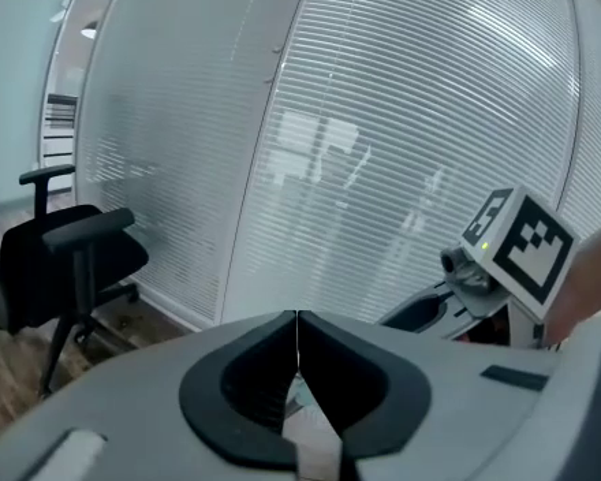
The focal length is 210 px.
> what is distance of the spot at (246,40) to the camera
0.461 m
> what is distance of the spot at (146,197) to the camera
0.733 m
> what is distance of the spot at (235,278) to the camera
0.762 m
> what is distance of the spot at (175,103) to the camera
0.573 m
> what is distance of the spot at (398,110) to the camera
0.485 m
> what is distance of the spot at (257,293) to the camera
0.769 m
